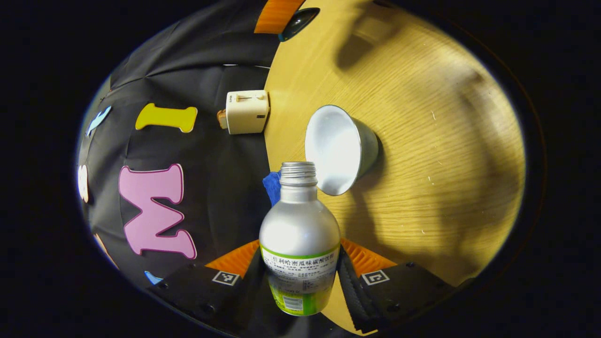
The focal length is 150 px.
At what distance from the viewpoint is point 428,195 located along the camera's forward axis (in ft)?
0.23

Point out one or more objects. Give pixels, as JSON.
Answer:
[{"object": "cup", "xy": [338, 149]}, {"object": "water bottle", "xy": [299, 244]}]

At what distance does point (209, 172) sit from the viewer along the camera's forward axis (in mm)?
427

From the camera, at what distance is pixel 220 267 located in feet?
0.23

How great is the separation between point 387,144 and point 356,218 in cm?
8.9

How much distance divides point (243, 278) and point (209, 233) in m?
0.42

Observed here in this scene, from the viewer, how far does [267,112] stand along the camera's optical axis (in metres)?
0.48

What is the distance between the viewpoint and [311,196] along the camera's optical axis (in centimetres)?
9.6

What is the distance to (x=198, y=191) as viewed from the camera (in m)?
0.39

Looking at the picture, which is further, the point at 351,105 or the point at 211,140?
the point at 211,140

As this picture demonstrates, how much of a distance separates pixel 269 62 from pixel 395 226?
67.3cm

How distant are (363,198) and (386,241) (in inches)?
2.02

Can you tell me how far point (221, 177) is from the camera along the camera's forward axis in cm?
44.5

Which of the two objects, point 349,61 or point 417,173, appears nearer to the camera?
point 417,173

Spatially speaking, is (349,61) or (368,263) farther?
(349,61)

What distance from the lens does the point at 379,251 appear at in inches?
4.36

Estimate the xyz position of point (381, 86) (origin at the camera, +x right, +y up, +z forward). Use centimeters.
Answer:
(6.1, 7.6, 8.9)

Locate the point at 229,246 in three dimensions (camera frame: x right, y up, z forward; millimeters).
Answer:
(-228, -262, 375)
